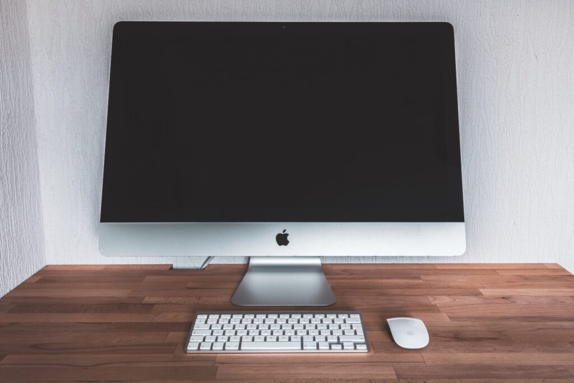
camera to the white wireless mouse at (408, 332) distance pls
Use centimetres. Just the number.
86.0
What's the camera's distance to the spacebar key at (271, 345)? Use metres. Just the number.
0.830
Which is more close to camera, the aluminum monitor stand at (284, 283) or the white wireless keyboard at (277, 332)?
white wireless keyboard
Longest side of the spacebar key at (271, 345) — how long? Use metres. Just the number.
0.089
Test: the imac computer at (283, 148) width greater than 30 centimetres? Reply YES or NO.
YES.
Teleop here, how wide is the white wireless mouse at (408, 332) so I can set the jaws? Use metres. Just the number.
0.050
